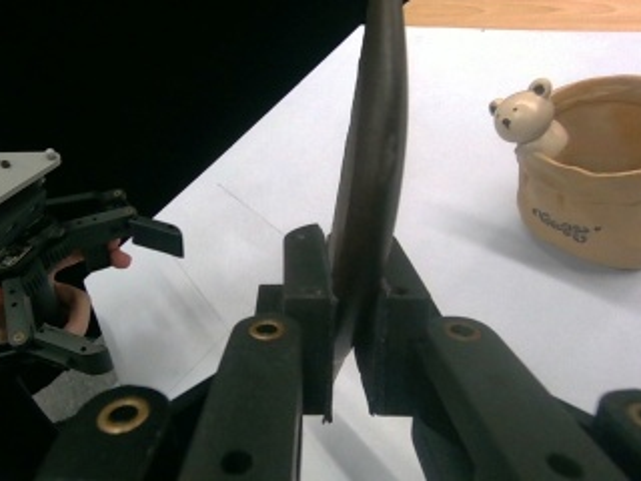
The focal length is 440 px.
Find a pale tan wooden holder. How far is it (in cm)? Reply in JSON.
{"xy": [607, 197], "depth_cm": 19.9}
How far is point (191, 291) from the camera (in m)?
0.423
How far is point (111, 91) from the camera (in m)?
0.985
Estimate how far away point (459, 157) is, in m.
0.354
